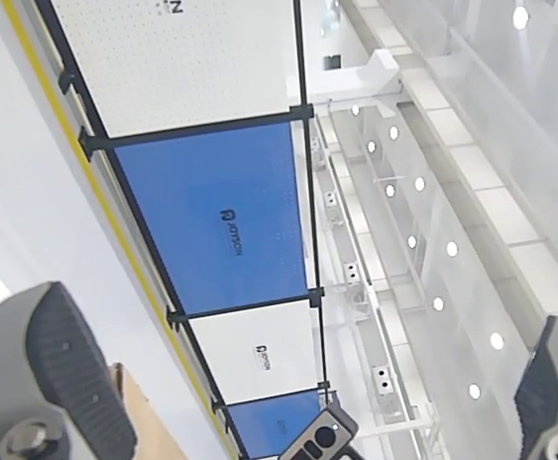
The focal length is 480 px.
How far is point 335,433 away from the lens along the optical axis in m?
0.378

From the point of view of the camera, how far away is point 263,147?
2631 mm

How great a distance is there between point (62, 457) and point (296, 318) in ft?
11.804

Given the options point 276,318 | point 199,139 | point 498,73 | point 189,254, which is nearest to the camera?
point 199,139

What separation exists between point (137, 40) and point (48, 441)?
2.363m

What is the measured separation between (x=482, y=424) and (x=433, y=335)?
1.398 meters

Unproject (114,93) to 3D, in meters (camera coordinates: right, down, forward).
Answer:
(-0.767, -0.632, 2.348)

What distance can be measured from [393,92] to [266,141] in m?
4.802

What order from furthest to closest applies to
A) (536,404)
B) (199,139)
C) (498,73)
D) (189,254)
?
(498,73) → (189,254) → (199,139) → (536,404)

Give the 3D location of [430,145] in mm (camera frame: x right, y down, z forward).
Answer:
(2106, -1170, 6666)

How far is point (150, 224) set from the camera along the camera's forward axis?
9.396 ft

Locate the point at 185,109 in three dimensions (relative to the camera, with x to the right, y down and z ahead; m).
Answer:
(-0.453, -0.585, 2.443)

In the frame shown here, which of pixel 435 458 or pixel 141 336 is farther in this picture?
pixel 435 458

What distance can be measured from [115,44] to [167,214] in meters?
0.956

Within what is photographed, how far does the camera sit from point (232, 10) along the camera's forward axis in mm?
2173

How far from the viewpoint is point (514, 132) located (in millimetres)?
5424

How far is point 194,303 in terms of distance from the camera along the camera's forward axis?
132.17 inches

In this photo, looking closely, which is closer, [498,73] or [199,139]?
[199,139]

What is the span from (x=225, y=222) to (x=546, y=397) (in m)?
2.857

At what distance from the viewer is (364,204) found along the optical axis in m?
7.335

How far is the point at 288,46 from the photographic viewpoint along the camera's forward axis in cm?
236.3

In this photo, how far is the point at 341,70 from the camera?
6658 mm

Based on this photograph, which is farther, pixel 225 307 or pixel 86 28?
pixel 225 307
